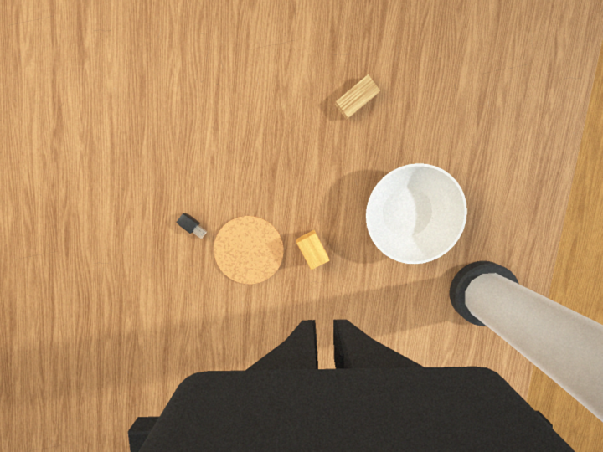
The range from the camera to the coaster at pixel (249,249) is 44.4 cm.
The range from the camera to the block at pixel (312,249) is 41.6 cm.
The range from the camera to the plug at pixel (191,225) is 42.9 cm.
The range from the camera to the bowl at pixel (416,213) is 43.8 cm.
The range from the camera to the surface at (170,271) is 45.2 cm.
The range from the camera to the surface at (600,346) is 24.8 cm.
